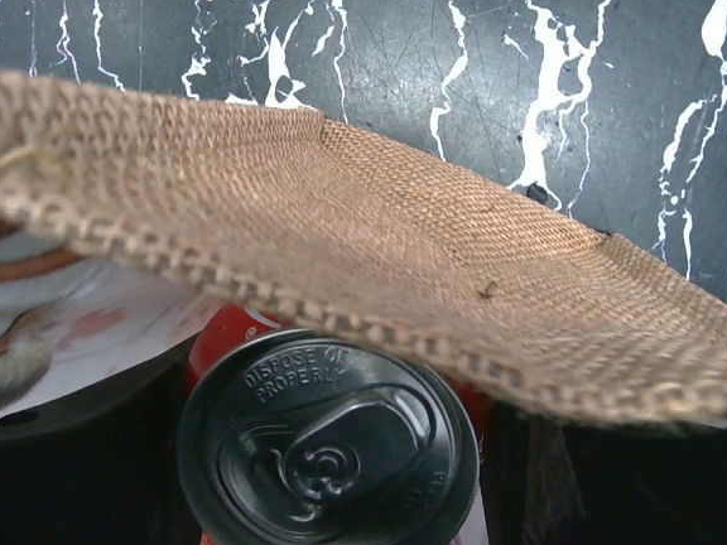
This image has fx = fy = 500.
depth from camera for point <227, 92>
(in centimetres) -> The depth is 18.8 centimetres.
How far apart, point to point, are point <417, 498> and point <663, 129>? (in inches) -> Estimated: 6.8 inches.
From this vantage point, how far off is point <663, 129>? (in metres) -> Roughly 0.181 metres.
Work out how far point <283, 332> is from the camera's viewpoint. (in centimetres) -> It's roughly 7.8 centimetres from the lens.
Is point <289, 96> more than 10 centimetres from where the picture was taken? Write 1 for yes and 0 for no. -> 1
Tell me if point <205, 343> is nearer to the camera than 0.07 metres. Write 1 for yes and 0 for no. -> 0
